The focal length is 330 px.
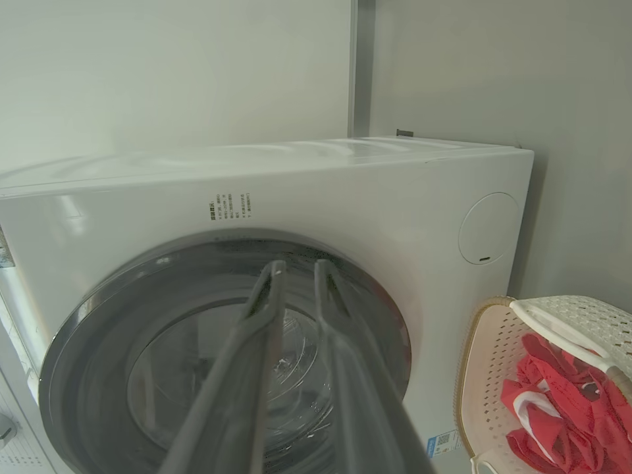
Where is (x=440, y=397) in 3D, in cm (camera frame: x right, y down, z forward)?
(22.9, 29.4, 57.1)

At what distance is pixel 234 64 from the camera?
87.8 cm

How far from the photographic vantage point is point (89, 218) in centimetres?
35.4

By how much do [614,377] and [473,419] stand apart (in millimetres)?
293

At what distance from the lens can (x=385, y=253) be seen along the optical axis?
45.6 centimetres

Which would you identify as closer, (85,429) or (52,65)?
(85,429)

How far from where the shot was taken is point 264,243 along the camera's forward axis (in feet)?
1.24

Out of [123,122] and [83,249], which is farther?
[123,122]

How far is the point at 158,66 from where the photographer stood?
0.83 metres

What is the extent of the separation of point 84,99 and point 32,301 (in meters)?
0.66

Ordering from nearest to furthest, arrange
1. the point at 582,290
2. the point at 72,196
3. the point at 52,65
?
the point at 72,196
the point at 582,290
the point at 52,65

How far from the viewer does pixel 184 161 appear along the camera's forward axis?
488 mm

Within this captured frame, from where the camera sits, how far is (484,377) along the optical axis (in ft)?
1.62

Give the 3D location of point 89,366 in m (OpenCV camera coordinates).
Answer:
(-0.276, 0.157, 0.376)

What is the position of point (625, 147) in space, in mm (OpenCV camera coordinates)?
(374, -109, 389)

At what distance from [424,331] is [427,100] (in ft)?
1.77

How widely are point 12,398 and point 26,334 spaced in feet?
0.43

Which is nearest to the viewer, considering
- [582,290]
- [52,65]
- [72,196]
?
[72,196]

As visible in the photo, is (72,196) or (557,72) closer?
(72,196)

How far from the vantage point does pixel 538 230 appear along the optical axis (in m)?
0.52

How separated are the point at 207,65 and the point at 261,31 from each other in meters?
0.16

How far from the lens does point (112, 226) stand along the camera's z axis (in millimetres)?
362

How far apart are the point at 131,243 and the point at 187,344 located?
6.53 inches
